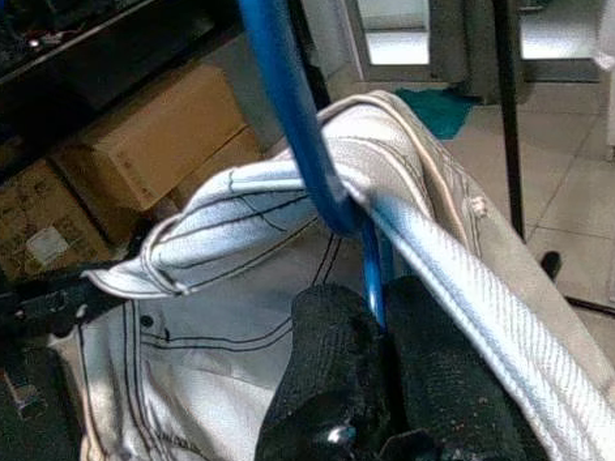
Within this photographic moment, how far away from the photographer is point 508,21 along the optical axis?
29.07 inches

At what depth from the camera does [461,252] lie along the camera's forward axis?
74mm

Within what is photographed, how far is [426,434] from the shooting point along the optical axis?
0.194ft

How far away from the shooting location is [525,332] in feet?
0.220

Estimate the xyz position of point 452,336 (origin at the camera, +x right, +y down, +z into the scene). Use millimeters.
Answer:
(20, 14, 69)

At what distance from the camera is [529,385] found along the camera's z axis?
6.4 centimetres

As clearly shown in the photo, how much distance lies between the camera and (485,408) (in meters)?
0.059

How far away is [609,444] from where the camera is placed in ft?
0.205

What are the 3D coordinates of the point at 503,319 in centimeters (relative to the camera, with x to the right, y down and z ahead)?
(2.6, 1.2, 6.7)

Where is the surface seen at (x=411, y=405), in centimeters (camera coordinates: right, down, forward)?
(1.3, 2.1, 6.2)

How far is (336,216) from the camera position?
90mm

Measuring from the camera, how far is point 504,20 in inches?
29.00
